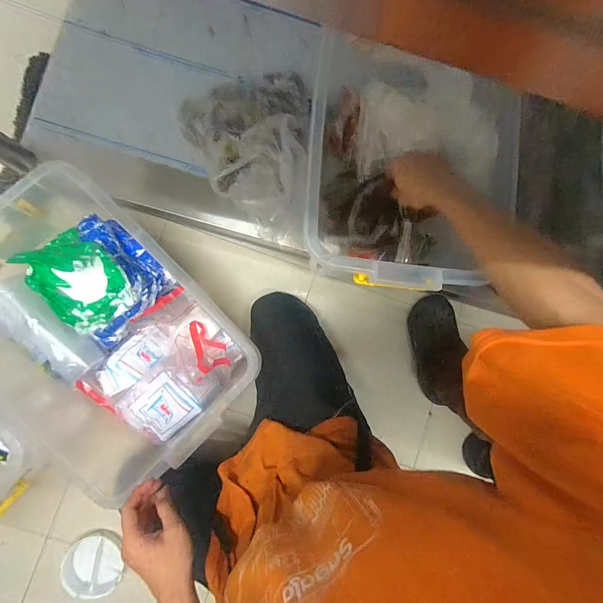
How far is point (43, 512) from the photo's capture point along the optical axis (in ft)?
2.367

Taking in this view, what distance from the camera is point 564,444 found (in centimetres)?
21.4

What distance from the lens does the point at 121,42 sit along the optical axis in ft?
2.046

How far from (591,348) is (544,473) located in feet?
0.368

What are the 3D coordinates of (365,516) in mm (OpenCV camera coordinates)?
(59, 197, 290)

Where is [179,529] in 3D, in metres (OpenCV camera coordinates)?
(-0.156, 0.292, 0.405)

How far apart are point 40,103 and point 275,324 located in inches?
24.43

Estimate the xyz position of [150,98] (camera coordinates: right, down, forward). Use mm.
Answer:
(-310, -419, 652)

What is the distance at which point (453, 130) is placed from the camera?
0.466 metres

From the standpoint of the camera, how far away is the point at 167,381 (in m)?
0.619

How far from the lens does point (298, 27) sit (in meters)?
0.720

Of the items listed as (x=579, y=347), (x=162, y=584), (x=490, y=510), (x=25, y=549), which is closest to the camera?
(x=490, y=510)

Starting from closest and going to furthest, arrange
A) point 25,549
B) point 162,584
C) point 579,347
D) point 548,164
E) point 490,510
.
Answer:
point 490,510 → point 579,347 → point 162,584 → point 548,164 → point 25,549

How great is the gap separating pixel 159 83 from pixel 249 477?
2.534ft

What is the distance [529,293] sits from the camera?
326 millimetres

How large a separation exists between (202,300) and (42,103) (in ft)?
1.651

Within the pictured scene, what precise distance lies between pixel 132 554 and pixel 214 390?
30.0cm

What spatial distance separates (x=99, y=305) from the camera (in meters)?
0.628

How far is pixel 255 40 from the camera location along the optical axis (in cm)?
73.4

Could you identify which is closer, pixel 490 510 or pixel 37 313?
pixel 490 510

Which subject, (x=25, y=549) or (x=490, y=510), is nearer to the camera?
(x=490, y=510)

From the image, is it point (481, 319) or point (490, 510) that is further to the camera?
point (481, 319)

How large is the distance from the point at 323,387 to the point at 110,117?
692 millimetres
